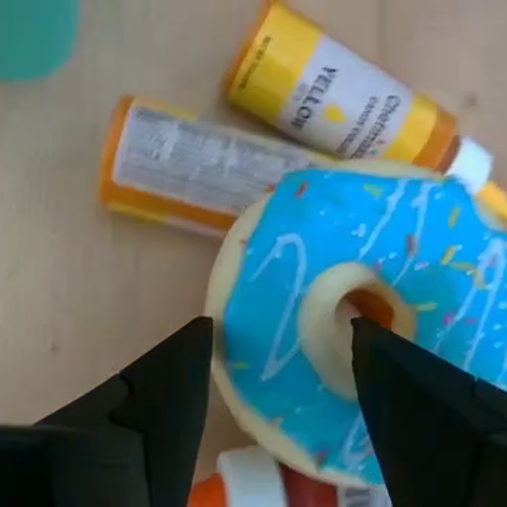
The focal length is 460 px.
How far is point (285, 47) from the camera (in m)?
0.14
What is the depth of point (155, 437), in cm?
6.2
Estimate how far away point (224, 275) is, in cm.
10.7
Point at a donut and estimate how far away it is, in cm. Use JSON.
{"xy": [366, 244], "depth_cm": 10.3}
